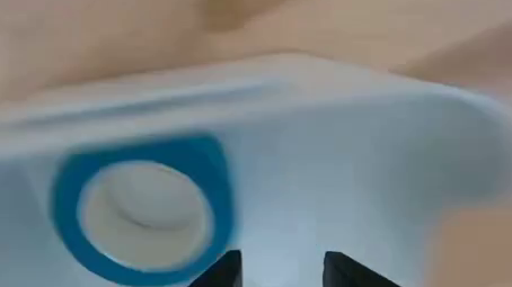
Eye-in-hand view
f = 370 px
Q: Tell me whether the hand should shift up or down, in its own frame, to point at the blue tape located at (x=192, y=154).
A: Up.
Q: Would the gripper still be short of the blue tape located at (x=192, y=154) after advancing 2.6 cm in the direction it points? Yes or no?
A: Yes.
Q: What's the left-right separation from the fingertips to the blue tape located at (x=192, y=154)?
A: 31 mm to the left.
